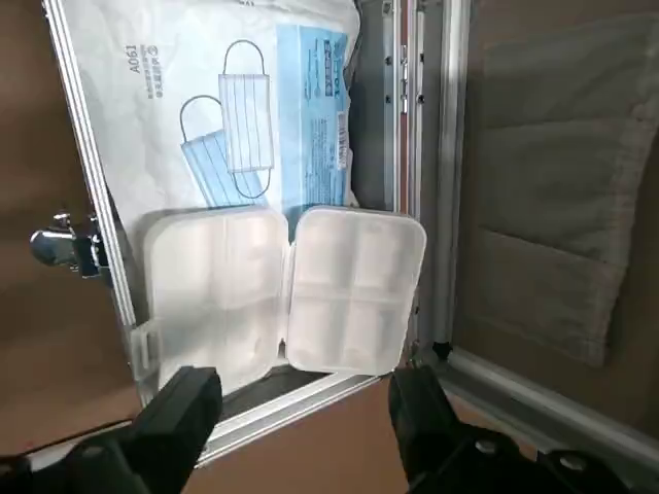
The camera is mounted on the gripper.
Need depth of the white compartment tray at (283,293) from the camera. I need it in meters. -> 0.237 m
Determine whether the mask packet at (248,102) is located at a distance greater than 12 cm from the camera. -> yes
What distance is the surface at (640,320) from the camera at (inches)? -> 7.1 in
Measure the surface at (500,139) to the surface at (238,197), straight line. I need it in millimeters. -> 146 mm
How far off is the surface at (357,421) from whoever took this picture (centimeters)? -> 44.5 cm
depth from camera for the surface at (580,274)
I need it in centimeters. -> 19.4 cm
